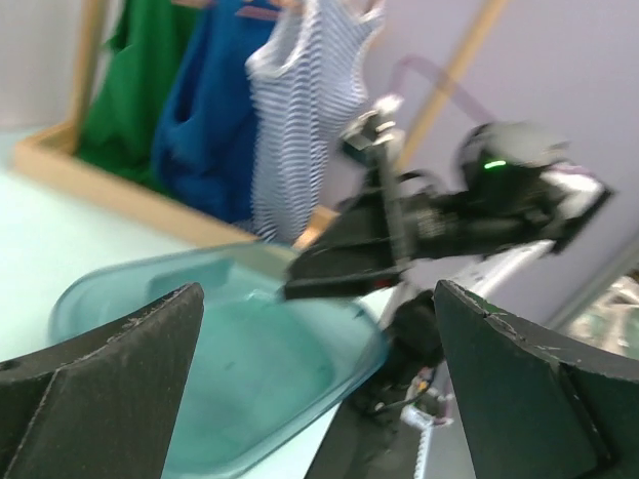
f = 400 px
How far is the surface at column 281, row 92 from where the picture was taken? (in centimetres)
Estimated at 52.6 centimetres.
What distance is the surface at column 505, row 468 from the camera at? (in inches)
Depth: 3.7 inches.
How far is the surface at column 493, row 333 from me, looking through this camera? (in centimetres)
9.9 centimetres or so.
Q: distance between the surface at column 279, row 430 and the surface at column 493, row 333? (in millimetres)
Around 323 millimetres, point to point.
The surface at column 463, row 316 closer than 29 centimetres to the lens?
Yep.
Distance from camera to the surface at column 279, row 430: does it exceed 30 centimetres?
Yep.
